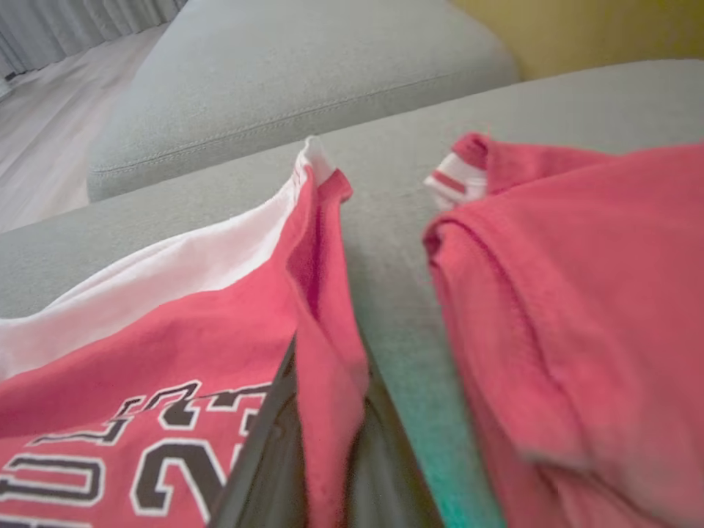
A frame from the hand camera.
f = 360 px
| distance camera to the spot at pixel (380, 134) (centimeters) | 25.5 |
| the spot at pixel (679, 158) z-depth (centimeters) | 12.9 |
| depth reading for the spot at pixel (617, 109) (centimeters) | 23.3 |
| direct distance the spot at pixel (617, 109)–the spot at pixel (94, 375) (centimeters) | 30.4 |
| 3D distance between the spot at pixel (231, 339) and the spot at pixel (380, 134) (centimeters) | 19.2 |
